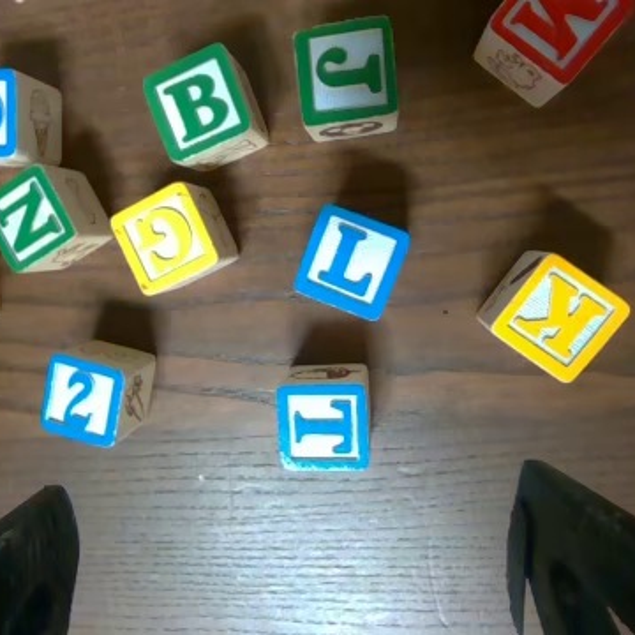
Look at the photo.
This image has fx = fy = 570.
Input: To check whether a tray fits between them, you run a ruler from the blue-lettered cube @ x=357, y=247 toward the yellow cube @ x=171, y=231. Which way in the picture does it point, right or left?
[1] left
[2] right
Output: 1
Input: If the picture were mirrored horizontally, on which side of the yellow cube @ x=171, y=231 would the blue-lettered cube @ x=357, y=247 show up, right or left?
[1] right
[2] left
Output: 2
